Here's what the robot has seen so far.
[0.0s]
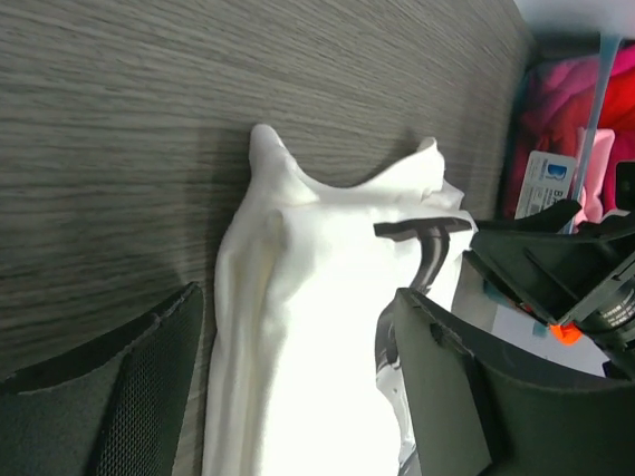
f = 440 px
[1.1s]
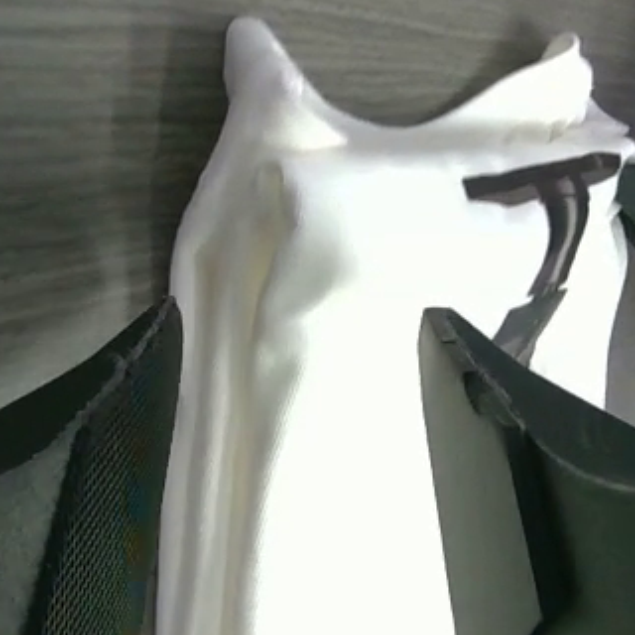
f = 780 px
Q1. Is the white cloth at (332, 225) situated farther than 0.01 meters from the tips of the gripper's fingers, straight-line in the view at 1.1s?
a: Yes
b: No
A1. a

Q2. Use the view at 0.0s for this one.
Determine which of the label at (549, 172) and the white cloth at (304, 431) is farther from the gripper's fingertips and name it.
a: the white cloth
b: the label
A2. b

